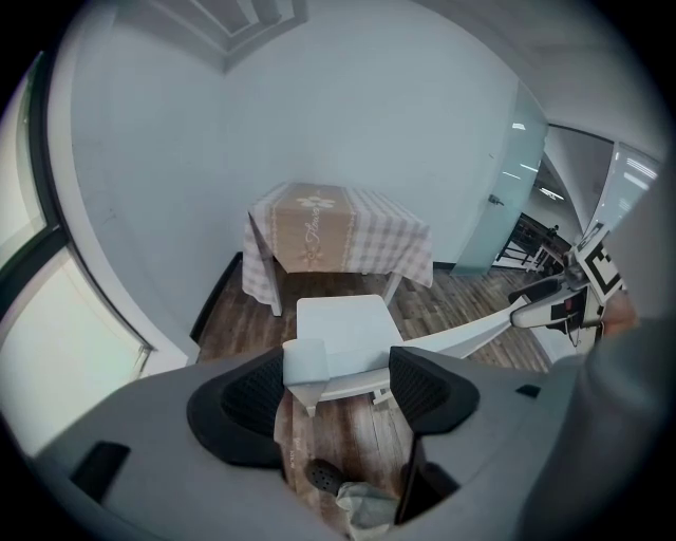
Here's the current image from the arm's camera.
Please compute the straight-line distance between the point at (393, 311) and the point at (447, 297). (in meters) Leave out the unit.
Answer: 0.674
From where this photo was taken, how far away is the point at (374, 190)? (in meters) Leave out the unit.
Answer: 1.104
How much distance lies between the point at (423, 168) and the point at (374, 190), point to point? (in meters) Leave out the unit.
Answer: 0.435
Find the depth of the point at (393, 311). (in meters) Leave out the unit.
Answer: 1.183
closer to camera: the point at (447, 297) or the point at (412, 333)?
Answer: point at (412, 333)
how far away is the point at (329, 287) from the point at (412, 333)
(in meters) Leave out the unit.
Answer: 0.722
